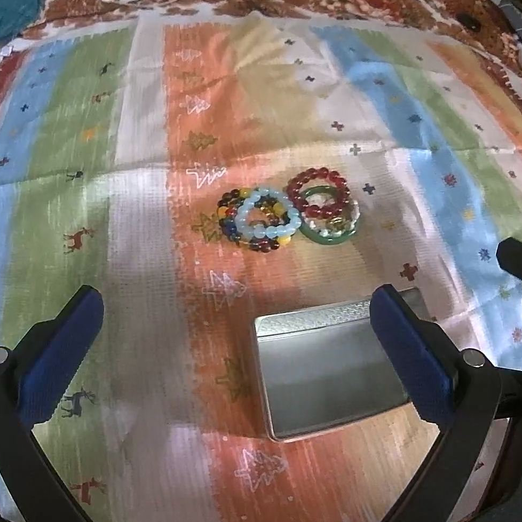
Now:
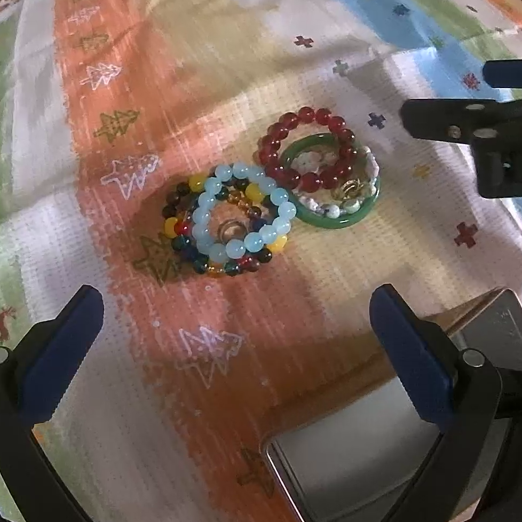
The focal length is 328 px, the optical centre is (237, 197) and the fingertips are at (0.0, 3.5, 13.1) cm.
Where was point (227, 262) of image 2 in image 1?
[251, 239]
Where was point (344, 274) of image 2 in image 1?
[319, 271]
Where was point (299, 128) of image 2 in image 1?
[317, 179]
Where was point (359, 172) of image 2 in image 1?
[346, 214]
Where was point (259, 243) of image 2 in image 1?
[274, 233]
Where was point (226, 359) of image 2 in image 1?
[233, 297]
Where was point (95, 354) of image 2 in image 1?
[149, 270]
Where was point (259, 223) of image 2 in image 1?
[276, 225]
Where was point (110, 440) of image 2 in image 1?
[138, 325]
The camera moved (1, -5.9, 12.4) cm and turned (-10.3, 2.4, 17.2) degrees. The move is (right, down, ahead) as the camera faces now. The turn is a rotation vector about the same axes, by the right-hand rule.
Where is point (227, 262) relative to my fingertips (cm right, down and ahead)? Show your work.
In image 1: (251, 239)
Lens distortion: small
Without the rotation = (251, 239) rotated by (10.3, -2.4, -17.2) degrees = (240, 177)
Shift in y = 177 - 262 = -85 px
Pixels from centre = 177 - 197 = -20 px
Depth = (focal length * move down - pixels from centre * move ahead) / shift = (328 * (-5.9) - (-20) * 12.4) / (-85) = (-1935.2 - (-248)) / (-85) = -1687.2 / (-85) = 19.8 cm
Right of the camera = (x - centre x) * depth / focal length = (227 - 237) * 19.8 / 328 = -0.6 cm
Down from the camera = (y - centre y) * depth / focal length = (262 - 197) * 19.8 / 328 = 3.9 cm
From the fingertips = (right, down, depth) - fingertips = (-0.6, 3.9, 19.8) - (0.0, 3.5, 13.1) = (-0.6, 0.4, 6.7) cm
Between the fingers? no
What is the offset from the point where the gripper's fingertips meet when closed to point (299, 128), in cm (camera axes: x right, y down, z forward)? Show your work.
In image 1: (317, 179)
Lens distortion: small
Without the rotation = (317, 179) rotated by (10.3, -2.4, -17.2) degrees = (287, 98)
Shift in y = 98 - 128 = -30 px
Pixels from centre = 98 - 197 = -99 px
Depth = (focal length * move down - pixels from centre * move ahead) / shift = (328 * (-5.9) - (-99) * 12.4) / (-30) = (-1935.2 - (-1227.6)) / (-30) = -707.6 / (-30) = 23.6 cm
Right of the camera: about 4.6 cm
Down from the camera: about -5.2 cm
From the fingertips = (right, down, depth) - fingertips = (4.6, -5.2, 23.6) - (0.0, 3.5, 13.1) = (4.6, -8.7, 10.5) cm
Between the fingers? no
